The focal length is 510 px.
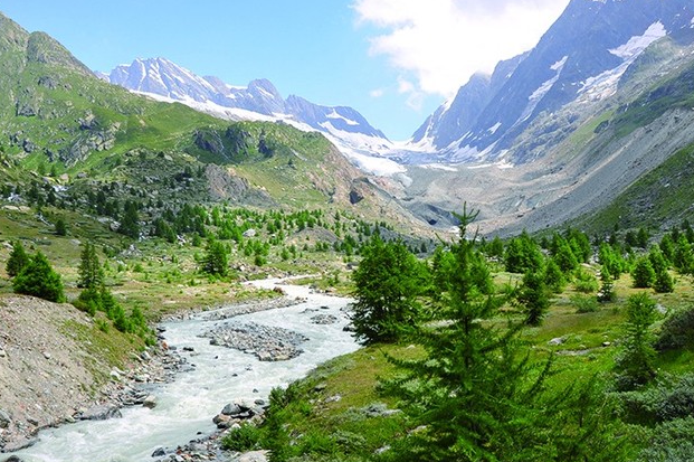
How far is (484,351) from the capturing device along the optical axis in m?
10.0

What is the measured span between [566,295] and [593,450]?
7188 centimetres

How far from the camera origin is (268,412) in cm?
3268

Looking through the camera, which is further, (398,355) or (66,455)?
(398,355)

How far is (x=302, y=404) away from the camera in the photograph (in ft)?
111

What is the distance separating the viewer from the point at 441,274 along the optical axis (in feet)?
36.5

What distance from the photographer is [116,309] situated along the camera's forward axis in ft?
174

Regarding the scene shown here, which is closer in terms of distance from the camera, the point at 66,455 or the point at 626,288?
the point at 66,455

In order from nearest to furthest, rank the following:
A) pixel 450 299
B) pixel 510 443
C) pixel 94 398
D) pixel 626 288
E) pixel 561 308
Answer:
pixel 510 443 < pixel 450 299 < pixel 94 398 < pixel 561 308 < pixel 626 288

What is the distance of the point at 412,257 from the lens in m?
57.4

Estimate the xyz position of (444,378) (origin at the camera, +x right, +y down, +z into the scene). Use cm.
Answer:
(192, 294, 994)

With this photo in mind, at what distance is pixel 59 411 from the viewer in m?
34.3

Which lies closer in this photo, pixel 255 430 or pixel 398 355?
pixel 255 430

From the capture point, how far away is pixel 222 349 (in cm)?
5927

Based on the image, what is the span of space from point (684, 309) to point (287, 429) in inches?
980

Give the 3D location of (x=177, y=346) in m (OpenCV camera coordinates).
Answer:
(-20.69, 14.11, 60.10)

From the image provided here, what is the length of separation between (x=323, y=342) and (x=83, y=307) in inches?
1125

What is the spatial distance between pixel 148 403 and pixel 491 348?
34948mm

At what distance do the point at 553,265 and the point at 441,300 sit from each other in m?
75.5

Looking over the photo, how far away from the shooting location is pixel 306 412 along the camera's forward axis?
31888mm

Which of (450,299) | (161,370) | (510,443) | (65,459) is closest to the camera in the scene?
(510,443)

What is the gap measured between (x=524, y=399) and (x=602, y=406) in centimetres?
428

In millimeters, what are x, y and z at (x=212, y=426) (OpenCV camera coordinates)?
(-9196, 13454, 33616)
